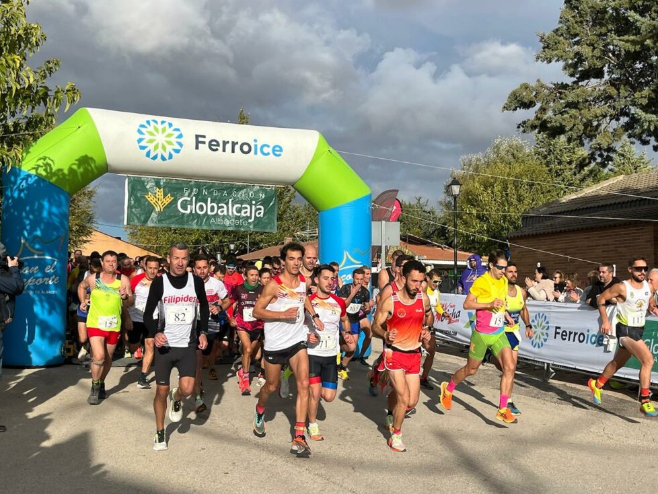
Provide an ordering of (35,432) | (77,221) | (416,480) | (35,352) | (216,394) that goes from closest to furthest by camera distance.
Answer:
(416,480) < (35,432) < (216,394) < (35,352) < (77,221)

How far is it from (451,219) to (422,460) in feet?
140

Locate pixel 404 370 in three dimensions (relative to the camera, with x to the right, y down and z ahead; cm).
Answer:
(70, 114, 630)

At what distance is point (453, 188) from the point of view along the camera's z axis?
1929 centimetres

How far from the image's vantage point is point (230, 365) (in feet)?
38.7

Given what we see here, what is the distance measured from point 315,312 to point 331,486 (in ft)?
6.49

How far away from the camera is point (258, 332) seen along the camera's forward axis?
9.40 metres

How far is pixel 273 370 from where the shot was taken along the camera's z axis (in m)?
6.49

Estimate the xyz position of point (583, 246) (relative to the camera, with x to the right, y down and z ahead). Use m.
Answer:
(8.73, -0.01, 23.38)

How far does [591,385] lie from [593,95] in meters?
12.5

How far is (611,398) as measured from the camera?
352 inches

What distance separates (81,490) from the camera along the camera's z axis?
4.96 m

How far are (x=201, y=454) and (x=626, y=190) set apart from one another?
23.5 meters

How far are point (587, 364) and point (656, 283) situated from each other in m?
2.05

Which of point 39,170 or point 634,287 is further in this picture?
point 39,170

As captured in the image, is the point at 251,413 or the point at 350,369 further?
the point at 350,369

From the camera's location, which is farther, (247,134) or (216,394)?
(247,134)

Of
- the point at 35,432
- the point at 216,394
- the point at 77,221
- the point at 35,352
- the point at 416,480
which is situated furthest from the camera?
the point at 77,221

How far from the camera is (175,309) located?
6.26 meters

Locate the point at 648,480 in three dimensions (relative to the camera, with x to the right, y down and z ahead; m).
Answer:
(2.53, 1.85, 5.36)

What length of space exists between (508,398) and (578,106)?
13.1 meters

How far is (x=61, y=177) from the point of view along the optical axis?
10943mm

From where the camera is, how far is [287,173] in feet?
41.6
